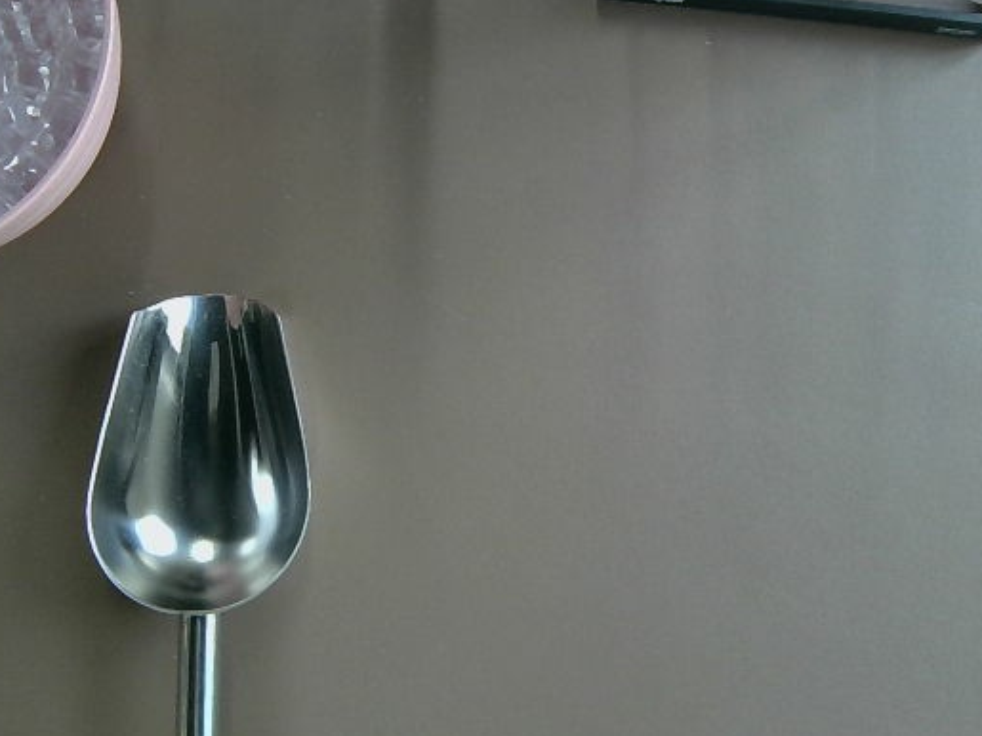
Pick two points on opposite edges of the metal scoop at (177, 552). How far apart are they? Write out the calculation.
True size ~ 8.6 cm
Opposite edges: (94, 552), (294, 552)
Size in the image = 294 - 94 = 200 px
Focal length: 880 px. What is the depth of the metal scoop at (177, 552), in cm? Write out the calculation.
Distance = focal length * true size / size in the image = 880 * 8.6 / 200 = 37.8 cm
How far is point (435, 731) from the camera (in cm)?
42.4
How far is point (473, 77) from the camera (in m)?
0.443
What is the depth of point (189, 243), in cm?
43.4
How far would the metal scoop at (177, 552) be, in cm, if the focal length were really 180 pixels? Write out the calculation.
Distance = focal length * true size / size in the image = 180 * 8.6 / 200 = 7.7 cm
